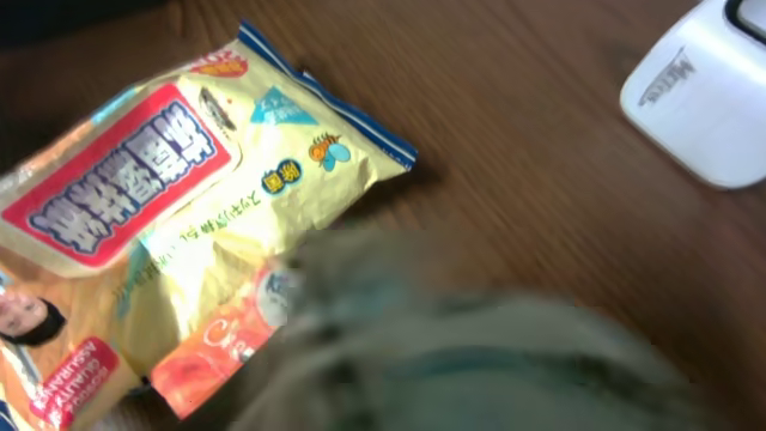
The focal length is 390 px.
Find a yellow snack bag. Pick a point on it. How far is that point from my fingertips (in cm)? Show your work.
Where the fingertips would meet: pixel (378, 356), depth: about 9.5 cm
Yellow snack bag: pixel (180, 205), depth: about 17.7 cm
Forward = object depth - fingertip depth = 17.7 - 9.5 = 8.2 cm
Right of the fingertips: about -9.1 cm
Down from the fingertips: about -3.9 cm
Straight-line distance = sqrt(forward^2 + right^2 + down^2) = sqrt(8.2^2 + (-9.1)^2 + (-3.9)^2) = 12.9 cm
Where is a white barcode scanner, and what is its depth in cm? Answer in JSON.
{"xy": [707, 102], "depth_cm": 19.7}
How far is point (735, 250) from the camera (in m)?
0.21
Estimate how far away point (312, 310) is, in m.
0.18
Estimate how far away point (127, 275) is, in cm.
16.8
